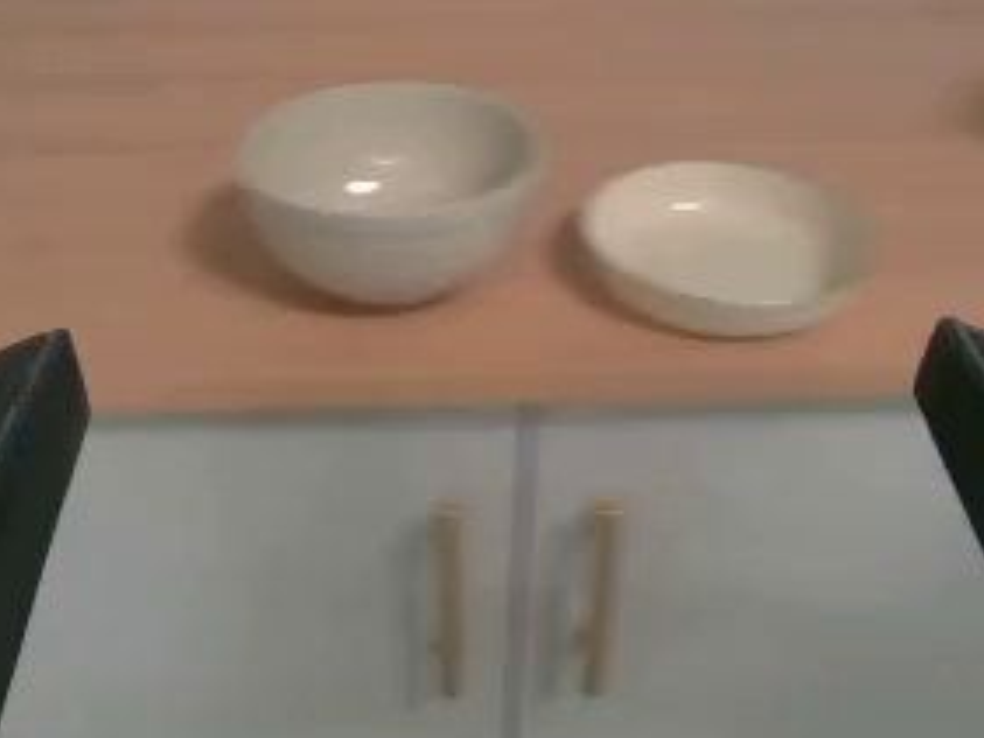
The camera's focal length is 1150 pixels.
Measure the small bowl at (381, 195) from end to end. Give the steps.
Actual size ~ 11.8 cm
Edge pixels: (246, 195), (530, 195)
Apparent size = 530 - 246 = 284 px
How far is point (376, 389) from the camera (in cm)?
48.9
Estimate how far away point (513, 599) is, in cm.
60.1
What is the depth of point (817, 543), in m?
0.581
